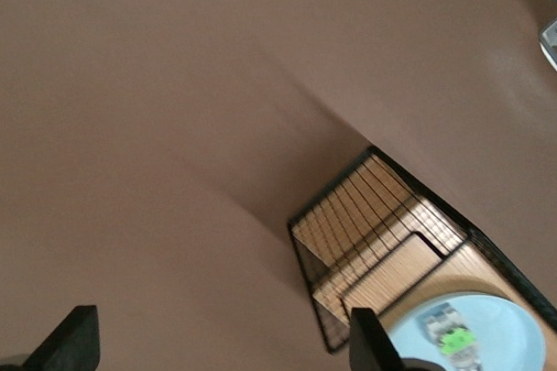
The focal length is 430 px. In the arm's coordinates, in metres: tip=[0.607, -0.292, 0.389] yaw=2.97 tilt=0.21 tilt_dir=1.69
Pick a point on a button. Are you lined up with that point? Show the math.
Button: at (451, 339)
Spot straight below the gripper: (223, 131)
Offset right in the image ≈ 0.226 m
Offset up in the image ≈ -0.188 m
Image right, in the arm's axes = (cos(yaw), sin(yaw)) = (cos(2.97), sin(2.97)) = (-0.985, 0.171)
Image up, in the arm's axes = (-sin(yaw), cos(yaw)) = (-0.171, -0.985)
Move = offset right * image right + offset up * image up = 0.226 * (-0.985, 0.171) + (-0.188) * (-0.171, -0.985) = (-0.190, 0.224) m
Goal = tip + move = (0.607, -0.292) + (-0.190, 0.224) = (0.417, -0.068) m
Distance to move = sqrt((-0.190)^2 + 0.224^2) = 0.294 m
Lined up (within 0.02 m)? 0.294 >= 0.02, so no
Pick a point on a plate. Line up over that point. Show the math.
Plate: at (508, 337)
Spot straight below the gripper: (223, 131)
Offset right in the image ≈ 0.296 m
Offset up in the image ≈ -0.200 m
Image right, in the arm's axes = (cos(yaw), sin(yaw)) = (cos(2.97), sin(2.97)) = (-0.985, 0.171)
Image up, in the arm's axes = (-sin(yaw), cos(yaw)) = (-0.171, -0.985)
Move = offset right * image right + offset up * image up = 0.296 * (-0.985, 0.171) + (-0.200) * (-0.171, -0.985) = (-0.257, 0.248) m
Goal = tip + move = (0.607, -0.292) + (-0.257, 0.248) = (0.350, -0.044) m
Distance to move = sqrt((-0.257)^2 + 0.248^2) = 0.357 m
Lined up already (within 0.02 m)? 0.357 >= 0.02, so no
